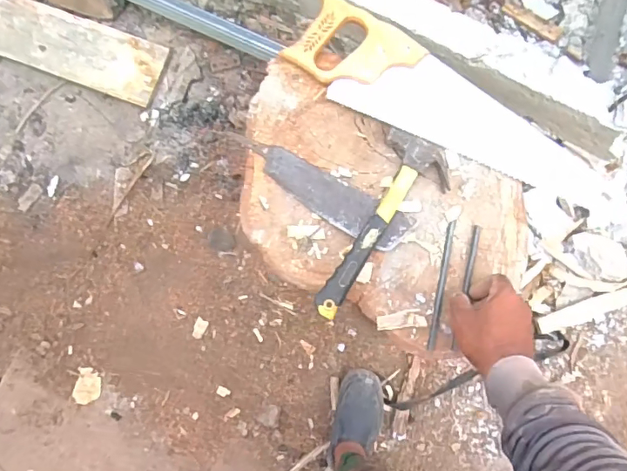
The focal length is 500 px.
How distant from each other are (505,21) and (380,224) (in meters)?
0.811

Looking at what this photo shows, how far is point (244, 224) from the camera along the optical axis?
2.257 feet

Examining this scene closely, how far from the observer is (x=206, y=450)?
129.6cm

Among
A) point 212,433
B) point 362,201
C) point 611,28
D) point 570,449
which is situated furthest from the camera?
point 212,433

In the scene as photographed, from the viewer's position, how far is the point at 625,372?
1.158 m

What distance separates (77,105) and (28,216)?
1.045 ft

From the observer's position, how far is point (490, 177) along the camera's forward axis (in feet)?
2.139

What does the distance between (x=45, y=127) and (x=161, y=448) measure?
897 millimetres

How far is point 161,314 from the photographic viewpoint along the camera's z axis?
1.269m

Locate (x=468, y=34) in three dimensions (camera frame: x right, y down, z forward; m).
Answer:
(0.312, -0.405, 0.995)

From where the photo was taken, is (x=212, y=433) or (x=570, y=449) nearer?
(x=570, y=449)

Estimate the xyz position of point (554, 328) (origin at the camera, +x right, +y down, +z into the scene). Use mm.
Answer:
(572, 220, 1164)

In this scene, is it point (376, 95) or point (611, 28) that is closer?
point (376, 95)

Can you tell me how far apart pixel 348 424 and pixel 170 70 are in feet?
3.187

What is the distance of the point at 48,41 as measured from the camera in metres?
1.338

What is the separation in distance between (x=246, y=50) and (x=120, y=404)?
37.55 inches

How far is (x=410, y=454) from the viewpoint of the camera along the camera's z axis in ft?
3.978

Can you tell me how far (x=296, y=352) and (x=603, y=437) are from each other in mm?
867

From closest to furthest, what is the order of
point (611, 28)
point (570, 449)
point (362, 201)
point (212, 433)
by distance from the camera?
point (570, 449)
point (362, 201)
point (611, 28)
point (212, 433)

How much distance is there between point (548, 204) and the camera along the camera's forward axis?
3.818 feet

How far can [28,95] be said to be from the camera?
1.354 meters

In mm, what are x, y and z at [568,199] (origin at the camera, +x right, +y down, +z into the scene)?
(602, -85, 1158)

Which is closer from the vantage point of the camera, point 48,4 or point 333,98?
point 333,98
